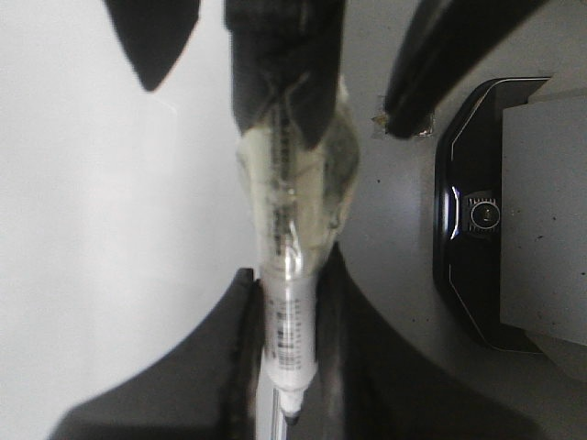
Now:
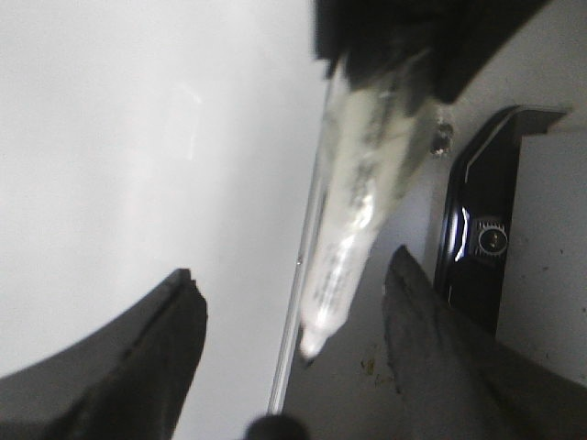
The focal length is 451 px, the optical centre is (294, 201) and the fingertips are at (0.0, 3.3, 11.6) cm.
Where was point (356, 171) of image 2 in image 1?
[274, 217]
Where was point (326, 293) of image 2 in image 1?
[284, 350]
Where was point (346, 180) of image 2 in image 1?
[267, 227]
